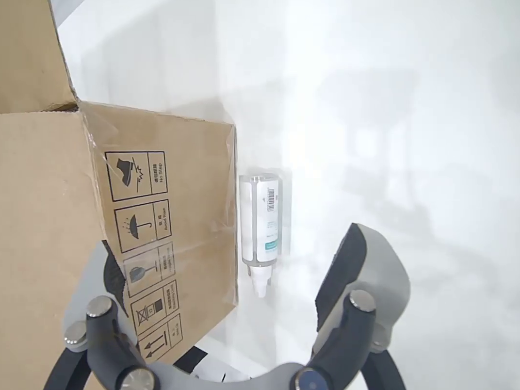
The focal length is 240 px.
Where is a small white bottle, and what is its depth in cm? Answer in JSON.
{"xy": [259, 192], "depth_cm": 22.4}
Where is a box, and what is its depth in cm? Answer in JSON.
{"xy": [43, 176], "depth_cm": 13.8}
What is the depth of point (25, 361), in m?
0.182
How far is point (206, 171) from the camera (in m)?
0.230
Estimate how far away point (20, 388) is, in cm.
19.0
